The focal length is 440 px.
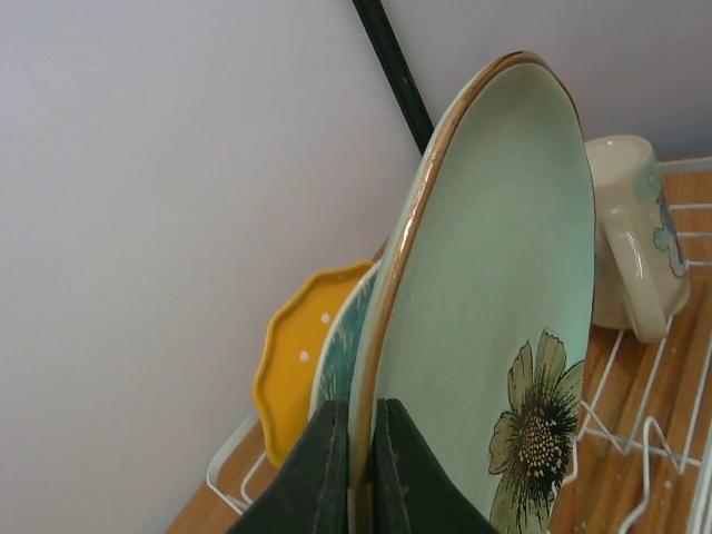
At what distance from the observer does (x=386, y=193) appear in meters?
0.754

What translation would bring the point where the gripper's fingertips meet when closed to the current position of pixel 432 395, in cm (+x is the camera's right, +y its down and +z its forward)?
(2.4, 0.5, 4.2)

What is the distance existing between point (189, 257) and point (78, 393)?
180mm

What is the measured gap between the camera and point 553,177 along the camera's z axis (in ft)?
0.590

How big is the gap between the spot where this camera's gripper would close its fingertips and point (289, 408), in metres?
0.246

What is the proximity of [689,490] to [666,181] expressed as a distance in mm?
377

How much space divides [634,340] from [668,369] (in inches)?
1.50

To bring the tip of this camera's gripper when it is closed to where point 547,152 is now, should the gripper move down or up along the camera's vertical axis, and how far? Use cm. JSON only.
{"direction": "up", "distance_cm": 8.0}

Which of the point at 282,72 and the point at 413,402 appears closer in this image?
the point at 413,402

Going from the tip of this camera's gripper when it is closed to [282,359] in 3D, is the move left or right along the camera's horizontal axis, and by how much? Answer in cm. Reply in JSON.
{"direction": "left", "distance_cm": 5.5}

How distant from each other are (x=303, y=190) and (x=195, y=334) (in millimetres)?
248

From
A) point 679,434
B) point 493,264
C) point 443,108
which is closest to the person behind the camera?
point 493,264

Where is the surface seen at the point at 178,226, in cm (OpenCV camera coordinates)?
(-20.0, -4.8, 50.0)

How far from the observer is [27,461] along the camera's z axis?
40.5 centimetres

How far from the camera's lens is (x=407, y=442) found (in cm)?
7.1

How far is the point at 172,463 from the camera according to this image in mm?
503

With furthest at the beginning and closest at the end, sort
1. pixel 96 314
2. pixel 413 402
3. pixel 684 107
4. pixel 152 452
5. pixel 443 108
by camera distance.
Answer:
1. pixel 443 108
2. pixel 684 107
3. pixel 152 452
4. pixel 96 314
5. pixel 413 402

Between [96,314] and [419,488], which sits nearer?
[419,488]

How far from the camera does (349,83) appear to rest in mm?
686

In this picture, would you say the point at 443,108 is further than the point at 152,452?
Yes

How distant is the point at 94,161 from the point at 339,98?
14.62 inches

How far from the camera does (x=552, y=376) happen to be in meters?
0.208

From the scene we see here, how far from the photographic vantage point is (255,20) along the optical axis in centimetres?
56.1

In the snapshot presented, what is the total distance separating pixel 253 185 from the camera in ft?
1.864

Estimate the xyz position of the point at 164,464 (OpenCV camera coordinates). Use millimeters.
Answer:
(-216, 225, 496)

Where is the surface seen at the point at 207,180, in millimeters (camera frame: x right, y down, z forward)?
(-175, -106, 524)

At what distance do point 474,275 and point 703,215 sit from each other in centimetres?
44.6
